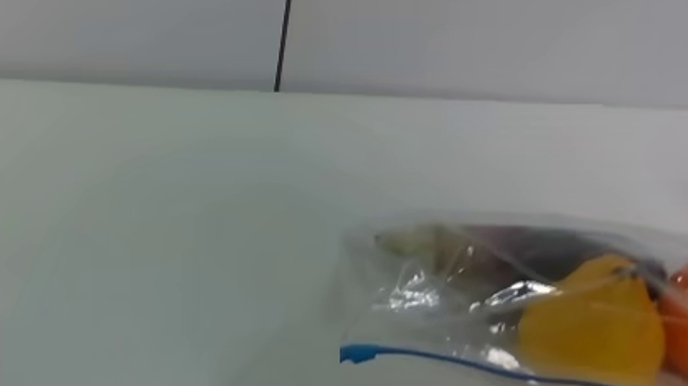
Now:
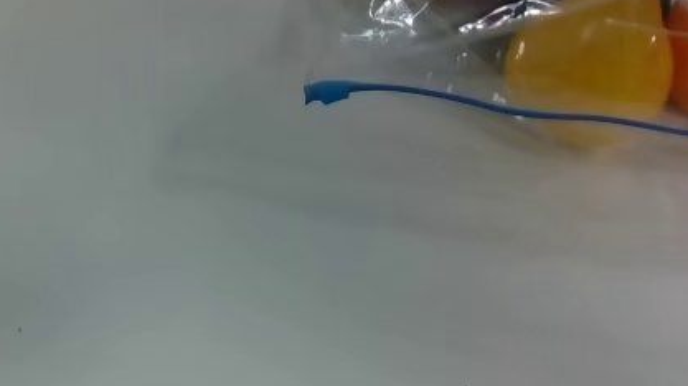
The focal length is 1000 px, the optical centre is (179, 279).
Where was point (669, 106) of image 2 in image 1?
[658, 374]
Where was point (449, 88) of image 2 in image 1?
[467, 352]
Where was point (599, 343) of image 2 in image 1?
out of view
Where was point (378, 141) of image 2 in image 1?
out of view
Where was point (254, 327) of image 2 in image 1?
out of view
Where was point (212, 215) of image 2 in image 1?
out of view
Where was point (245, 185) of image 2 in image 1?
out of view
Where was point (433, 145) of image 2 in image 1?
out of view
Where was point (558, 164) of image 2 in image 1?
out of view
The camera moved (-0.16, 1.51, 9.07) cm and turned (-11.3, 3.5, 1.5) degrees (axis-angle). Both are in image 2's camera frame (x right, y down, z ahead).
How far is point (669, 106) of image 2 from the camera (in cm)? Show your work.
Same point in image 1: (658, 374)
Lens distortion: small
Corrected for the turn = (658, 374) rotated by (11.3, -3.5, -1.5) degrees = (585, 165)
Shift in x = 585 − 669 = -84 px
Pixels from centre = 585 − 179 = 406 px
Depth = (focal length × move right − pixels from centre × move ahead) ÷ shift = (1000 × (-0.16) − 406 × 9.07) ÷ (-84) = (-160 − 3682.42) ÷ (-84) = -3842.42 ÷ (-84) = 45.7 cm
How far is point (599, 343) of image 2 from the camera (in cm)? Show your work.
Same point in image 1: out of view, so can't triangulate
Estimated depth ≈ 38.9 cm
